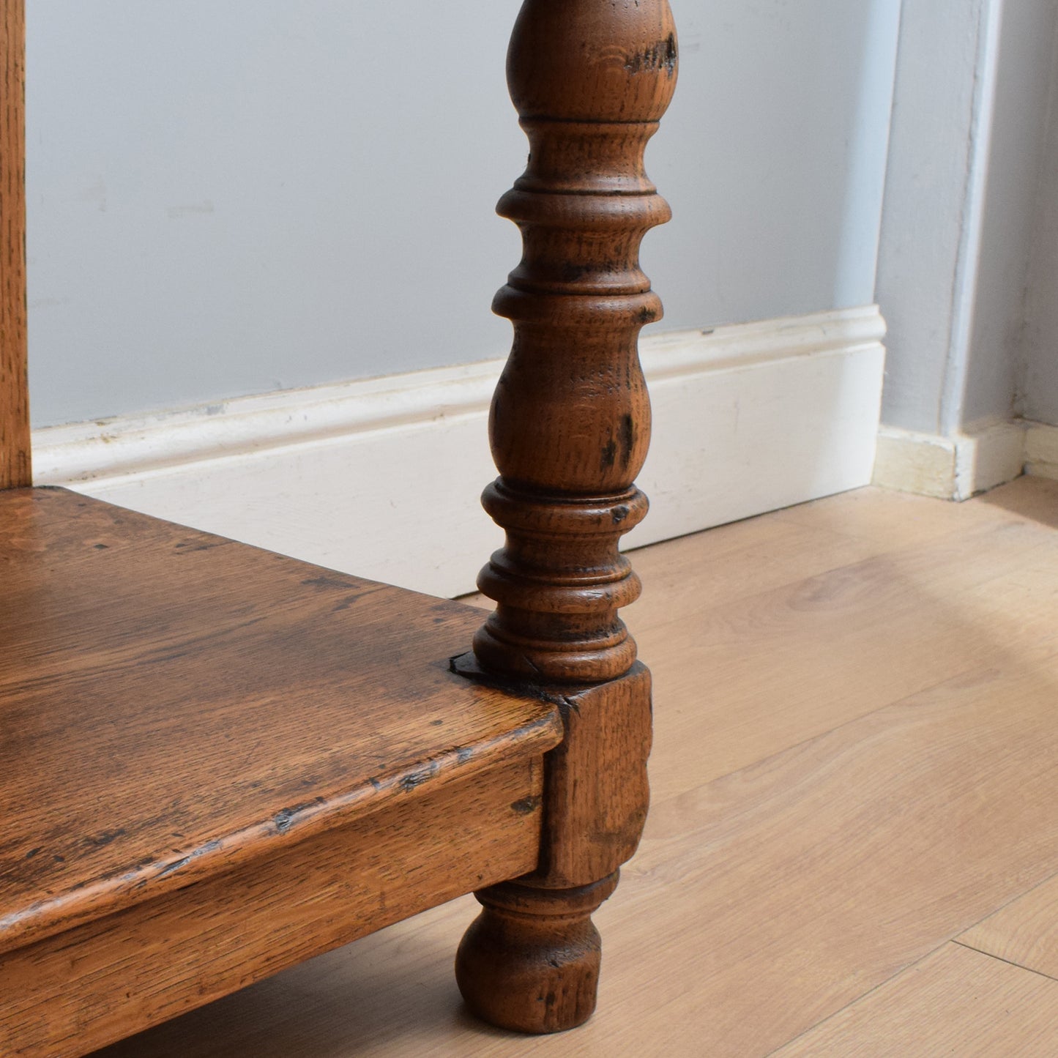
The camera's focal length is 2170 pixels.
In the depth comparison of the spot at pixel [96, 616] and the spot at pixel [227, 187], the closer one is the spot at pixel [96, 616].
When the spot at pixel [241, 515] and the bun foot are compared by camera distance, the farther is the spot at pixel [241, 515].
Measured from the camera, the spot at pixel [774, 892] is one hundred twelve centimetres away.
